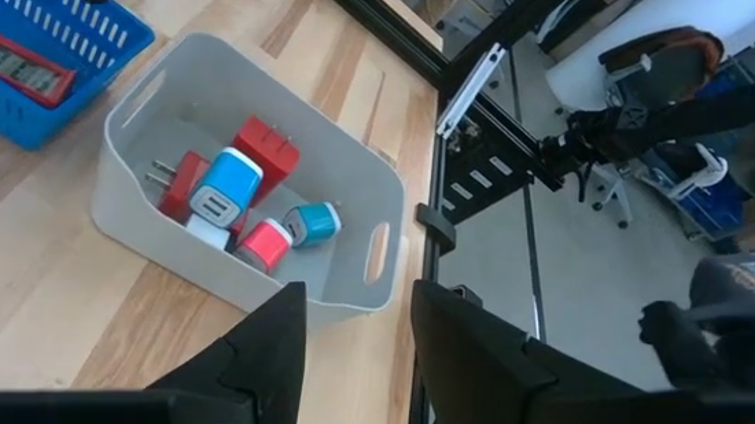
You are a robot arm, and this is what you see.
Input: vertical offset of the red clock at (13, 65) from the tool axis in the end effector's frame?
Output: Up by 0.054m
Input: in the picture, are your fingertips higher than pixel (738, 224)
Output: No
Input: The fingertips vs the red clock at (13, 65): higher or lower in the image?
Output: Lower
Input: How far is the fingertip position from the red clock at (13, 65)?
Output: Around 0.299m
